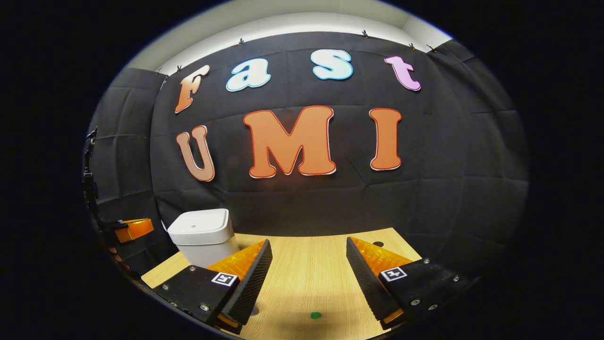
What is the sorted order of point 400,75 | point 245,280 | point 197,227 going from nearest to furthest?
point 245,280 < point 197,227 < point 400,75

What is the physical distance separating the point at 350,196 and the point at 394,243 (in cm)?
34.2

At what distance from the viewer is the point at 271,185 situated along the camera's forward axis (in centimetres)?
67.0

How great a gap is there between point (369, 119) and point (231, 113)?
0.63 metres

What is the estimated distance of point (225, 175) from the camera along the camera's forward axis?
664mm

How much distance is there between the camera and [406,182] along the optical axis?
2.036 feet

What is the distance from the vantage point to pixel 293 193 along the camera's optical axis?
26.44 inches

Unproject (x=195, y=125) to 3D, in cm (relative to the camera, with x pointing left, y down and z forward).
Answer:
(53.0, -27.4, 58.1)

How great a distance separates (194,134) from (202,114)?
0.12 metres

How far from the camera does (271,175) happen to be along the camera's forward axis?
0.66 meters

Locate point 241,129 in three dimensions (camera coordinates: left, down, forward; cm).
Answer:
(27.5, -22.9, 61.9)

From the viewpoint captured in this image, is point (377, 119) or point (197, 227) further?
point (377, 119)

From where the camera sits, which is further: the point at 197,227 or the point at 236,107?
the point at 236,107

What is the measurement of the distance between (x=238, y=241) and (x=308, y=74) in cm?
98.8

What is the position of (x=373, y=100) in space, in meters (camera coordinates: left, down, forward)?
(-0.322, -0.381, 0.558)

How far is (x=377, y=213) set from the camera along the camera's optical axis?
26.33 inches

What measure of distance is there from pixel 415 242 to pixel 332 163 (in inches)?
30.57

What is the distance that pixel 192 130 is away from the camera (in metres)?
0.58

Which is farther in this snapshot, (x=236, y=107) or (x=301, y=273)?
(x=236, y=107)

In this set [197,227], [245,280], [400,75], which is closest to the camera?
[245,280]

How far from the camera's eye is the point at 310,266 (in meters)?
0.48

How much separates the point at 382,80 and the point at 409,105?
0.20 metres

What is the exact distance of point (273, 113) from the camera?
23.49 inches
